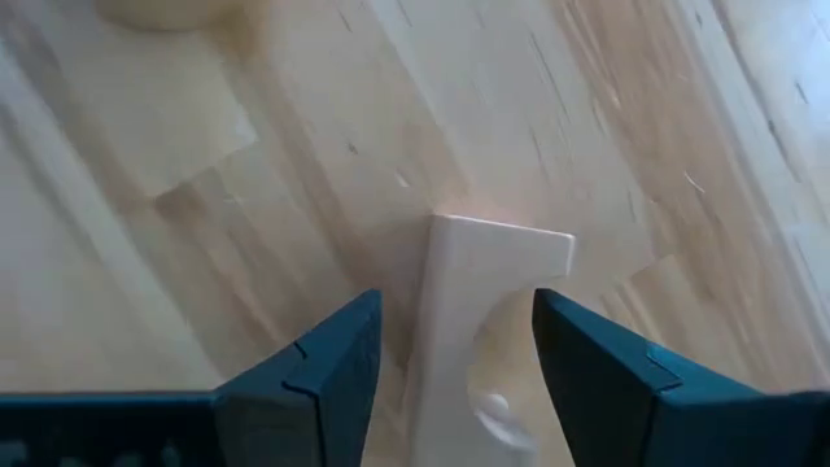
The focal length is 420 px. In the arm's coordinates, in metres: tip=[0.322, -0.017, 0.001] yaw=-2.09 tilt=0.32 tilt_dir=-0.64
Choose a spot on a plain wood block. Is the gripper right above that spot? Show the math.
Plain wood block: at (499, 261)
Going straight down, the gripper lands at: (459, 298)
Error right in the picture ≈ 0.011 m
Error up in the picture ≈ 0.011 m
Picture right, in the arm's axes = (cos(yaw), sin(yaw)) = (cos(-2.09), sin(-2.09)) = (-0.496, -0.868)
Picture up, in the arm's axes = (-sin(yaw), cos(yaw)) = (0.868, -0.496)
Move = error right · picture right + error up · picture up = 0.011 · (-0.496, -0.868) + 0.011 · (0.868, -0.496) = (0.004, -0.015) m
Target = tip + move = (0.322, -0.017) + (0.004, -0.015) = (0.326, -0.032) m
Length of the move = √(0.004² + (-0.015)²) = 0.016 m
Lined up (within 0.02 m)? 0.016 < 0.02, so yes
